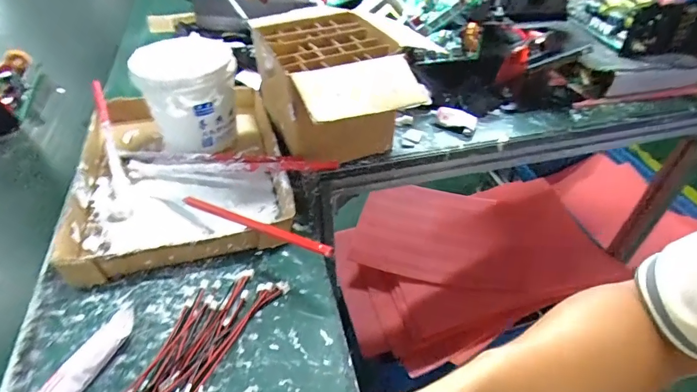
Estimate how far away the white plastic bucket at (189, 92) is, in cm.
56.3
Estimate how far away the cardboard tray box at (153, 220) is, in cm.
53.3
